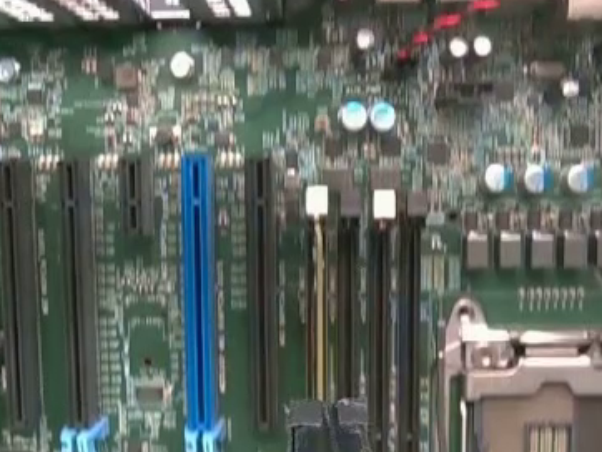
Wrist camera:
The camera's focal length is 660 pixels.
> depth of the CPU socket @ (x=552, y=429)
Around 8.7 in.
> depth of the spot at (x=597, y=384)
Around 8.6 in.
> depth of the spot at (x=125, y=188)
Around 8.4 in.
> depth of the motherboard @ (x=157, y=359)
Around 8.9 in.
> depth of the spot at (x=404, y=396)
Around 8.8 in.
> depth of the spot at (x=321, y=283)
Around 8.6 in.
